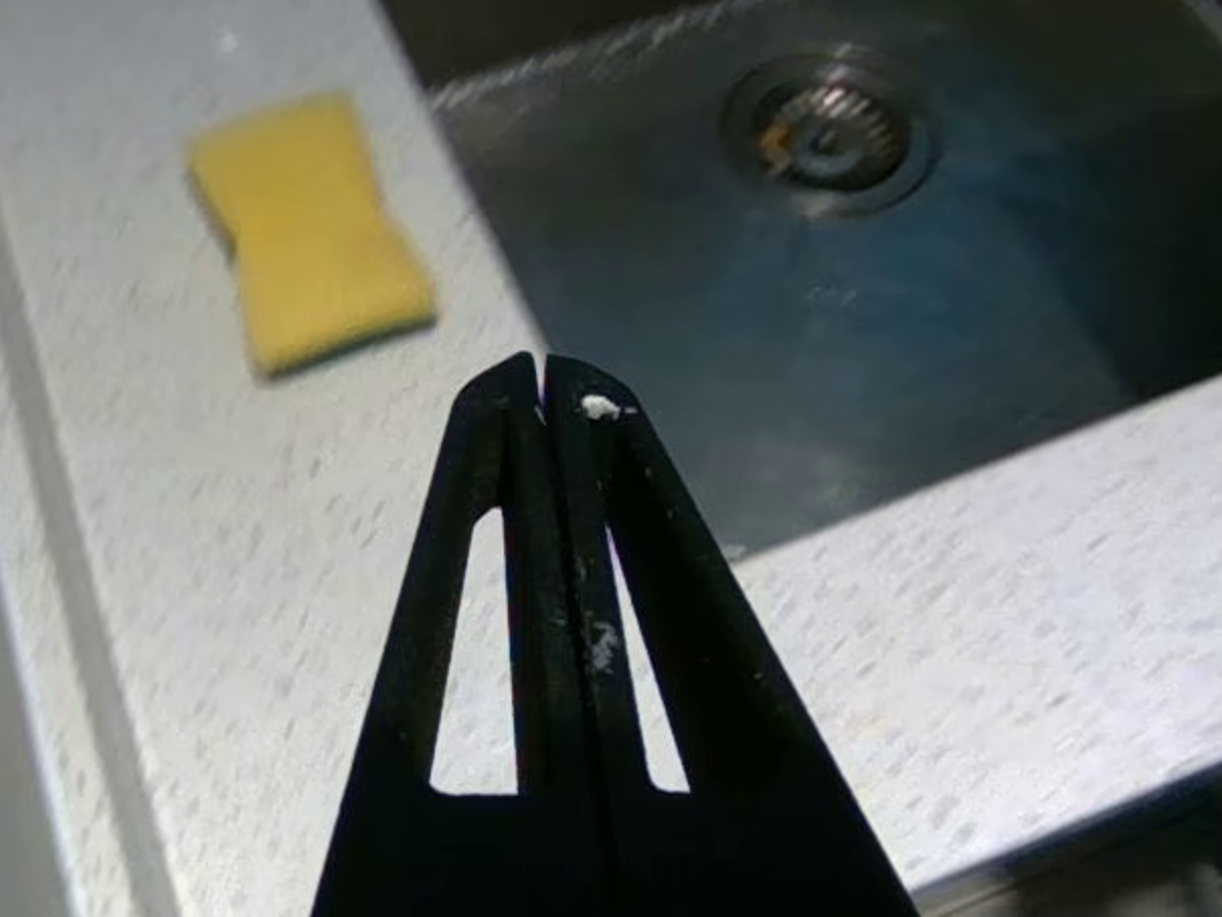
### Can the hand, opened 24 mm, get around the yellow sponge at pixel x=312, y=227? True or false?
false

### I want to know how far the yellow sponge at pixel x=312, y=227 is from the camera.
approximately 443 mm

